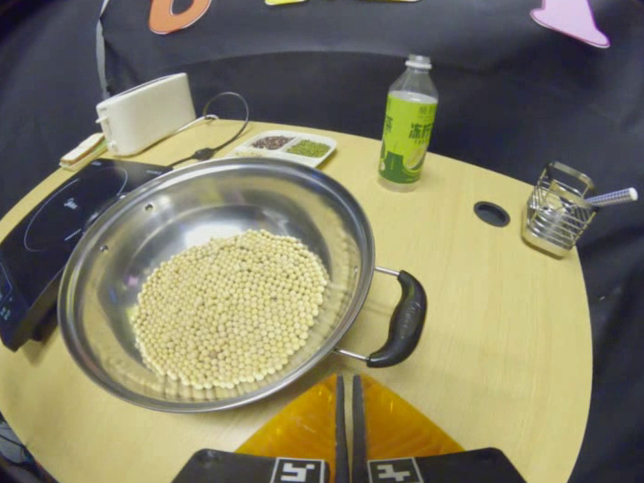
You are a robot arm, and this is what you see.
Locate a green bottle and estimate the distance from the camera (millimetres). If something is missing from the image, reply 'unknown'.
column 408, row 126, 329 millimetres

Find a wide steel pot and give the pixel. If something is missing from the image, reply 'unknown'.
column 213, row 281

